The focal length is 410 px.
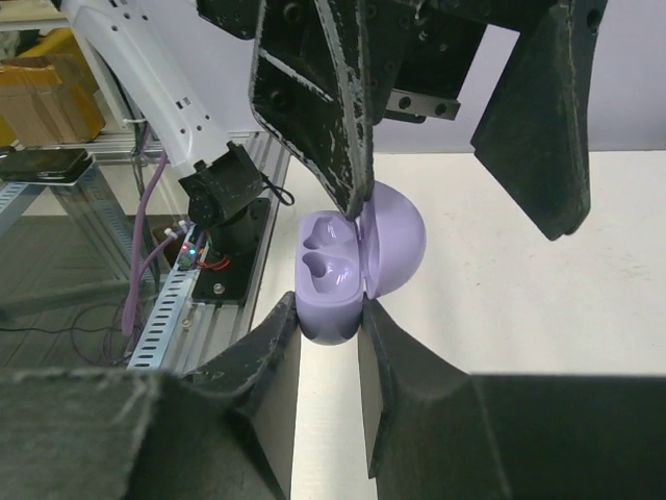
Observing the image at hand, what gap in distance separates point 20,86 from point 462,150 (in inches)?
31.10

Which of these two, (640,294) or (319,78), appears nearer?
(319,78)

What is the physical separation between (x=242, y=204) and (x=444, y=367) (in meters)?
0.430

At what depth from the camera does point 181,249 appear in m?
0.573

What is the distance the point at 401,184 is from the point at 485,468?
0.626 metres

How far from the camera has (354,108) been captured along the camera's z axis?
11.3cm

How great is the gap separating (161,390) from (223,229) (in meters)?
0.492

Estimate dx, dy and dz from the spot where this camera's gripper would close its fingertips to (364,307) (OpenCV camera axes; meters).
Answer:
(0.011, -0.001, -0.025)

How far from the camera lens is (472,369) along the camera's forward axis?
42.1cm

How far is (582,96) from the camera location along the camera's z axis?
14.4cm

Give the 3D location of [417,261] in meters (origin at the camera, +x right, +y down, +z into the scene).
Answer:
(0.024, 0.003, 0.116)

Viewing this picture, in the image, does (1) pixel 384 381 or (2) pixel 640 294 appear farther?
(2) pixel 640 294

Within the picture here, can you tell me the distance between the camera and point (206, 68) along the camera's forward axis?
703 millimetres

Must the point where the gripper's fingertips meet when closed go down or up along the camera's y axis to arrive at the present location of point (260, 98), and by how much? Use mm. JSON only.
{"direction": "up", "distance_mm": 77}

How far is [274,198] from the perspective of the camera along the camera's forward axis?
0.637 m

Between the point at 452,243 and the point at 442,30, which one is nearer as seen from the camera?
the point at 442,30

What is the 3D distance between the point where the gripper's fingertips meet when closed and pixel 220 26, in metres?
0.226

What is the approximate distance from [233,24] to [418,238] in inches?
9.05

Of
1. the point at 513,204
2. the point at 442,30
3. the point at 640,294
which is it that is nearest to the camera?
the point at 442,30

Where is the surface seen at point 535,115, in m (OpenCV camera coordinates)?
(0.078, -0.053, 0.155)

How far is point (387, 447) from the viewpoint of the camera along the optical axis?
0.073 metres

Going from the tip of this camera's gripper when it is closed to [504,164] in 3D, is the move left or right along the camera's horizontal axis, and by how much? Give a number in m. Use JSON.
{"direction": "right", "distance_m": 0.073}

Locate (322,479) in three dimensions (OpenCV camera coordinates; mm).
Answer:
(-11, 201, 357)

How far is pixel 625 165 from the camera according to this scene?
647 mm

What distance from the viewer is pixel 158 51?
411 mm

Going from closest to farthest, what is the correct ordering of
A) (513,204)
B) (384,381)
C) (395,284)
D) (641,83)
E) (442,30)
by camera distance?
1. (384,381)
2. (395,284)
3. (442,30)
4. (513,204)
5. (641,83)

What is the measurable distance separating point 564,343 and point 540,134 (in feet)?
1.182
